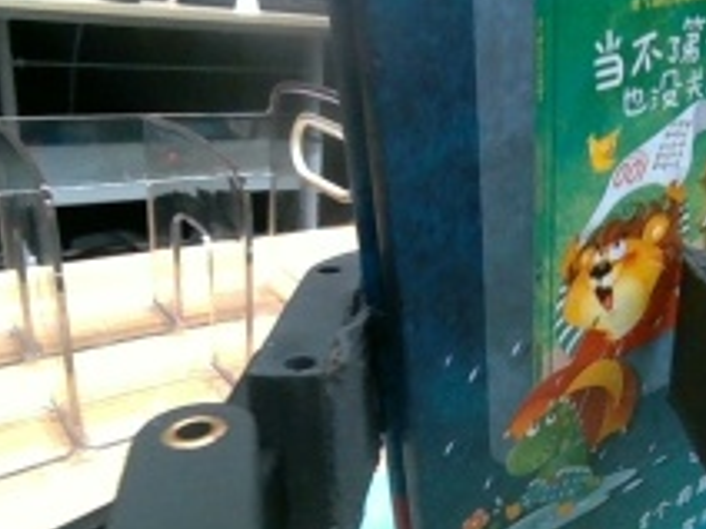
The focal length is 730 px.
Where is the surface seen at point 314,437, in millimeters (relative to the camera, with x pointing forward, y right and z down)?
(72, -3, 17)

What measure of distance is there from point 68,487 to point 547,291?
29.3 centimetres

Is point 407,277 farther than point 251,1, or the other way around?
point 251,1

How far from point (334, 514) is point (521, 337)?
0.03 metres

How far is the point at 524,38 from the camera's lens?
74 millimetres

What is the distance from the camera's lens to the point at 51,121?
0.41m

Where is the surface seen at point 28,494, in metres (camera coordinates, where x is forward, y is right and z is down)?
(0.323, -0.133, 0.096)

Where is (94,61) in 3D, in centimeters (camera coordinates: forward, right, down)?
(190.8, -62.9, -50.5)

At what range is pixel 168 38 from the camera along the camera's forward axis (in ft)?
6.43

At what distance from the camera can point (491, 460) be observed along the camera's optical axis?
0.09 meters

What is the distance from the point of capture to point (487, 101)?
0.245ft

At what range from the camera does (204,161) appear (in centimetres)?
38.0

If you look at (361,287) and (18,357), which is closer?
(361,287)

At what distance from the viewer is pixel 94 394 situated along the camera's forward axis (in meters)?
0.39

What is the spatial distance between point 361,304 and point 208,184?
1.003 feet

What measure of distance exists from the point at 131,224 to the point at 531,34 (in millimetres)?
2348

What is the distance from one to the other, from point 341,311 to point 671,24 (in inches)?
2.01

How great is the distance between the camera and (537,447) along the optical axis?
9.7cm

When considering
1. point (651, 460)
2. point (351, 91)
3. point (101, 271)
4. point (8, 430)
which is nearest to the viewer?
point (351, 91)

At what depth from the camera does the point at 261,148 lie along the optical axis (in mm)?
472

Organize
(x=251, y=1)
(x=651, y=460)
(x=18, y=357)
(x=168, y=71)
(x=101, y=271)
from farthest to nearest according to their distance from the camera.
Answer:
1. (x=168, y=71)
2. (x=251, y=1)
3. (x=101, y=271)
4. (x=18, y=357)
5. (x=651, y=460)

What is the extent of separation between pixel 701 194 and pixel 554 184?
0.084 ft

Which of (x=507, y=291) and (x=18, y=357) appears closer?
(x=507, y=291)
